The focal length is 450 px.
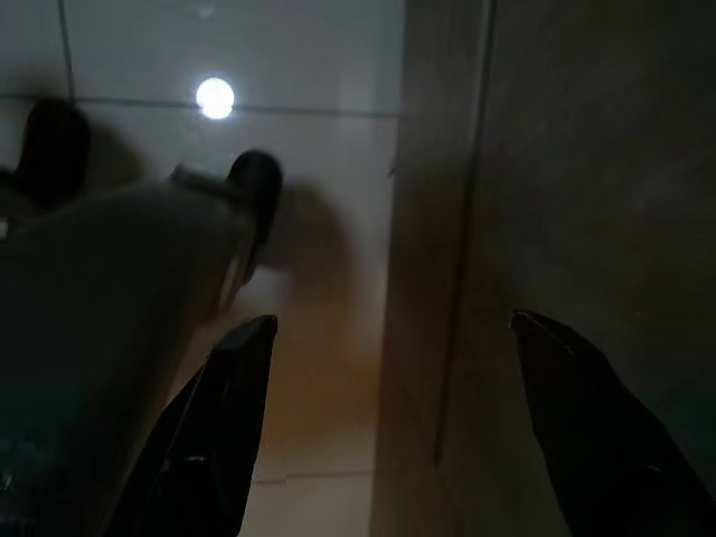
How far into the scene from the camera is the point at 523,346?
0.11 m

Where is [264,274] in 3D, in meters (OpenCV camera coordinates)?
(-0.127, 0.019, 0.602)

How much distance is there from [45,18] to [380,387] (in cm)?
62.4

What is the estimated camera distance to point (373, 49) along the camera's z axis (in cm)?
55.0

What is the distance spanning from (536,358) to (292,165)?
1.678 ft

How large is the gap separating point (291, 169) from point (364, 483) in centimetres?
51.2

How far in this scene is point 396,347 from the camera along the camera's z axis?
0.58 meters

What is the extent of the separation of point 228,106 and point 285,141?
79 millimetres

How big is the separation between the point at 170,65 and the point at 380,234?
1.082 ft

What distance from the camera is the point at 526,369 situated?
4.28 inches

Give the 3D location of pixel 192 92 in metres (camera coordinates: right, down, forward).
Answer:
(-0.202, -0.203, 0.542)

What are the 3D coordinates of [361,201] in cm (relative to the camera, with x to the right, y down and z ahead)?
(0.3, -7.7, 59.6)

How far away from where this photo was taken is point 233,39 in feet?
1.75

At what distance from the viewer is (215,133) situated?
1.825 feet

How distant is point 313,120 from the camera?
0.56 m

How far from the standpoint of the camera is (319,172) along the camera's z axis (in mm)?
581

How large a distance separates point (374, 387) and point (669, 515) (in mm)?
619

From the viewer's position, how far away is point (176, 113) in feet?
1.79
